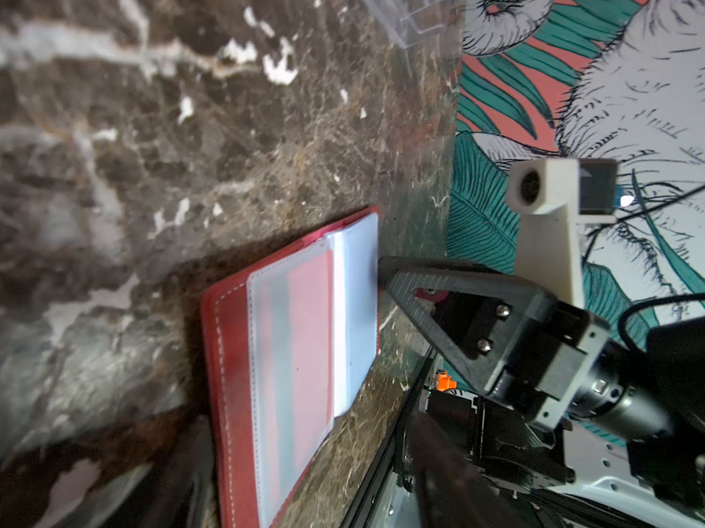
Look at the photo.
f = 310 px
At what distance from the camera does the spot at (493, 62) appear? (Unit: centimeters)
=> The camera is 64cm from the spot at (493, 62).
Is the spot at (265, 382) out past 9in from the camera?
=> no
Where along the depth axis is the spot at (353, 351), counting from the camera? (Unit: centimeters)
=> 18cm.
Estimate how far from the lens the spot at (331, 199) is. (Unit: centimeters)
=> I'd say 16cm.
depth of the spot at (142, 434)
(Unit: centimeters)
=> Close to 7cm.
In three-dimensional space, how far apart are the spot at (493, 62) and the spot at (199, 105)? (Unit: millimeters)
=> 721mm
